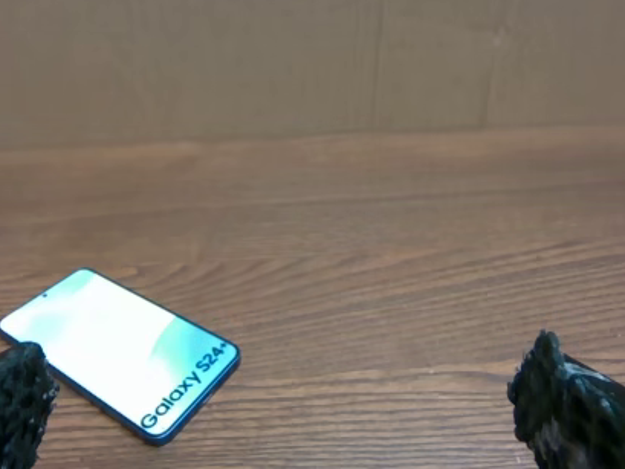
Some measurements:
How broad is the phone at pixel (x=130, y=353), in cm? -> The real width of the phone at pixel (x=130, y=353) is roughly 7.1 cm.
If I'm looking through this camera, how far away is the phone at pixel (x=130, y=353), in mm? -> The phone at pixel (x=130, y=353) appears at a camera distance of 306 mm.
